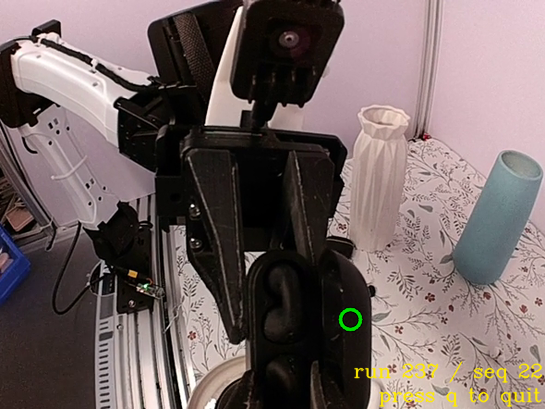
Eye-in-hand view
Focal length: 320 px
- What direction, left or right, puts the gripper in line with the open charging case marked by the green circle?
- Right.
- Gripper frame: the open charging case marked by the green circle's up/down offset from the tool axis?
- Up 2.3cm.
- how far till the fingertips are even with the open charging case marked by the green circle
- Around 0.5cm.
